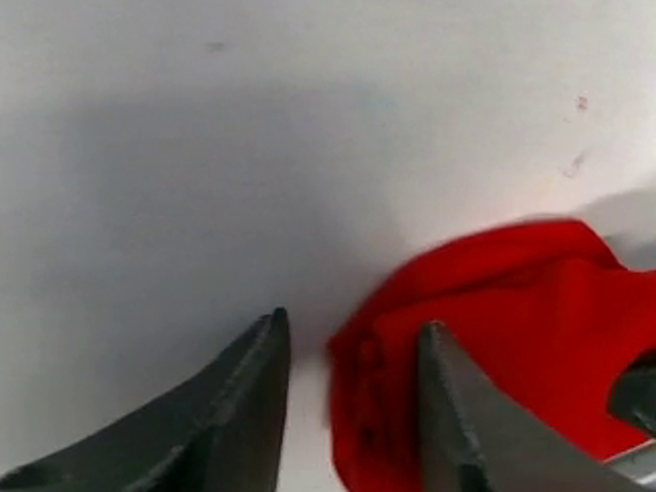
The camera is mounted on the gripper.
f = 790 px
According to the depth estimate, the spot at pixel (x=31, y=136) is 117 mm from the camera.
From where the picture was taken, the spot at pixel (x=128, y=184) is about 128 mm away.
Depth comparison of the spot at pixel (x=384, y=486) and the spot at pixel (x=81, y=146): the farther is the spot at pixel (x=384, y=486).
